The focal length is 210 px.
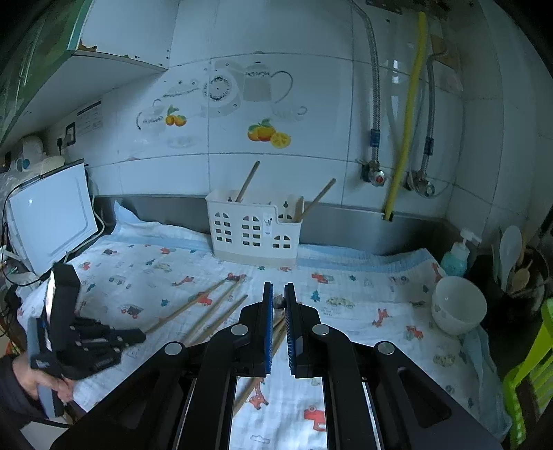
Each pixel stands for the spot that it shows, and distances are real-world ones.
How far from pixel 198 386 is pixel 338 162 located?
1.601 feet

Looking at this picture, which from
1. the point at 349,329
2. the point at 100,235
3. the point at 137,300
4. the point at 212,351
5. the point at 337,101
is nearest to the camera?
the point at 212,351

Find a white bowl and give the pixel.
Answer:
(458, 304)

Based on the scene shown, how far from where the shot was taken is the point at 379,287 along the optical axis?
0.395 metres

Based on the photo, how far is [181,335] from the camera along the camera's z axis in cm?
28.2

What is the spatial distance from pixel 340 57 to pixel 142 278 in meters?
0.655

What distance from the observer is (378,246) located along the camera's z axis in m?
0.507

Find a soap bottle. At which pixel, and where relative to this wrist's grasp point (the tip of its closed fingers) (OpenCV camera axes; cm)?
(456, 258), offset (39.1, 1.3, 20.6)

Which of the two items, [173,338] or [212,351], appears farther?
[173,338]

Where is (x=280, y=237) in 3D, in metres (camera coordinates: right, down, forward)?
(0.011, 0.004, 0.423)

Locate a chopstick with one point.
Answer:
(279,302)

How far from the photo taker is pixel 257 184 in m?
0.501

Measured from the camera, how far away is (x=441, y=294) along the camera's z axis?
30.3cm

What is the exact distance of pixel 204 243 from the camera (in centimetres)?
51.4

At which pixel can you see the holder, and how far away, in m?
(252, 232), 0.421 m

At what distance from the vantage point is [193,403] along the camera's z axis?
0.136 feet

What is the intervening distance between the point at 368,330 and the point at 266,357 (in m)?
0.299

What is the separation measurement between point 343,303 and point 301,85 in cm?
45.8

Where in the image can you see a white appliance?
(52, 221)

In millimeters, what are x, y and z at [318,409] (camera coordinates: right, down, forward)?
(53, 211, 190)

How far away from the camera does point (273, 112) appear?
0.419 meters

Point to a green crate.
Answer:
(532, 374)

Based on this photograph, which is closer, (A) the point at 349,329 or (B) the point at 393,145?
(A) the point at 349,329
